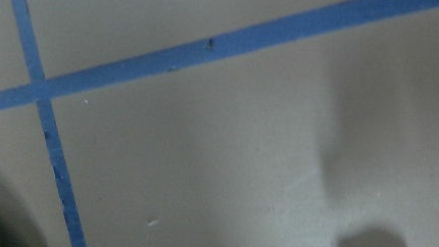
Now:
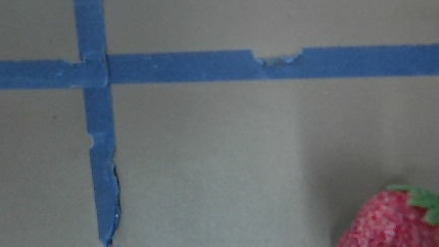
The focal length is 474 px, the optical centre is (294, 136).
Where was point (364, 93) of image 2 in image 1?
out of view
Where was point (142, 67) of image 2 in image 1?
out of view
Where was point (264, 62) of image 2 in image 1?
out of view
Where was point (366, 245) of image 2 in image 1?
out of view
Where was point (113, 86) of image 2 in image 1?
out of view
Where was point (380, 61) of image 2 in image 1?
out of view
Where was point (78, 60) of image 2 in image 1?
out of view
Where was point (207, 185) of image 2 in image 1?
out of view
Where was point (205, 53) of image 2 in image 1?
out of view
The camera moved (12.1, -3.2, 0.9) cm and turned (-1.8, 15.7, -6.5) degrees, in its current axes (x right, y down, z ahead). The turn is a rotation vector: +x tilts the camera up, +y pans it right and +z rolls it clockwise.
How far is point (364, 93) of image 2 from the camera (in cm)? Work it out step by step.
Same point in image 1: out of view, so can't triangulate
Estimated depth ≈ 15.5 cm
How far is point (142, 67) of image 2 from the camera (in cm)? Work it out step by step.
Same point in image 1: out of view, so can't triangulate
Estimated depth ≈ 15.9 cm
